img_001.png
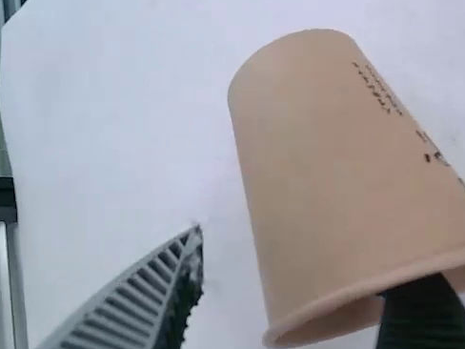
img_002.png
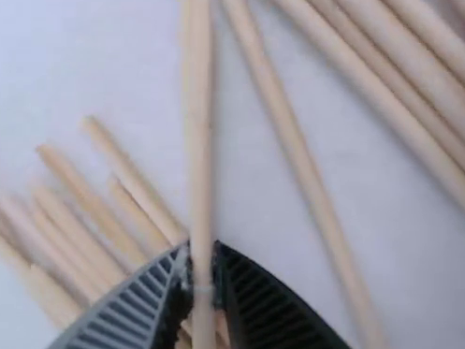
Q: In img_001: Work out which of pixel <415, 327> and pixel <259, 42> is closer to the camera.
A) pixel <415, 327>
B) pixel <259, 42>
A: A
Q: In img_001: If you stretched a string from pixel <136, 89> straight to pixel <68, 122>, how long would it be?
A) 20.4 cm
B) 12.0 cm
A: B
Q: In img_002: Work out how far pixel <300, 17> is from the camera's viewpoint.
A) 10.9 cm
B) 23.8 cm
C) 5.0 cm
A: A
